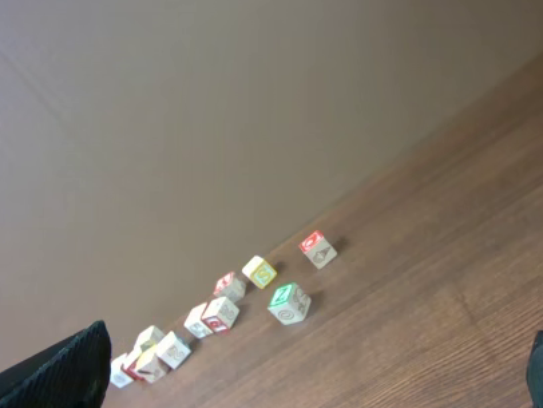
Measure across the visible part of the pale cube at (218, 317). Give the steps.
Actual size ≈ 4.0 cm
Edges: (209, 327), (232, 304)
Size in pixels = sqrt((232 - 209)^2 + (327 - 304)^2) = 33 px
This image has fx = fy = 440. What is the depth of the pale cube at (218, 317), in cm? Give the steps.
Distance = focal length * actual size / size in pixels = 440 * 4.0 / 33 = 53.3 cm
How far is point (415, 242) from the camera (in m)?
0.438
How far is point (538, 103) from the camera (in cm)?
49.3
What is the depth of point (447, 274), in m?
0.372
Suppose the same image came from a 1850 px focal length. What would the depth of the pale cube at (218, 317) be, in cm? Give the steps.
Distance = focal length * actual size / size in pixels = 1850 * 4.0 / 33 = 224.2 cm
